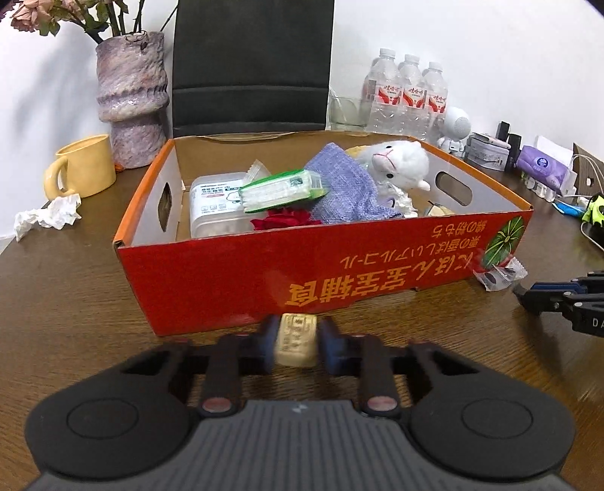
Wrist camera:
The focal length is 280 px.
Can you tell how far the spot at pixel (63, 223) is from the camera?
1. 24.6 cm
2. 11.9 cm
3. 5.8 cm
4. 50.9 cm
1

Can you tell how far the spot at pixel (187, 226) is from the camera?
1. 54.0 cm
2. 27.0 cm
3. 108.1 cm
2

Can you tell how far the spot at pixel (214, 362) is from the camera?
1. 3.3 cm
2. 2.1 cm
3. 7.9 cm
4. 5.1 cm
3

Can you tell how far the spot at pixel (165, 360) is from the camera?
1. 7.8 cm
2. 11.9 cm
1

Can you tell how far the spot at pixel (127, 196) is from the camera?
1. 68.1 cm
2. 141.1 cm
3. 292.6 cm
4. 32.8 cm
4

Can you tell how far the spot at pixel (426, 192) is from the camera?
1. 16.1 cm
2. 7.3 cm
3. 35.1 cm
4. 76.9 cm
3

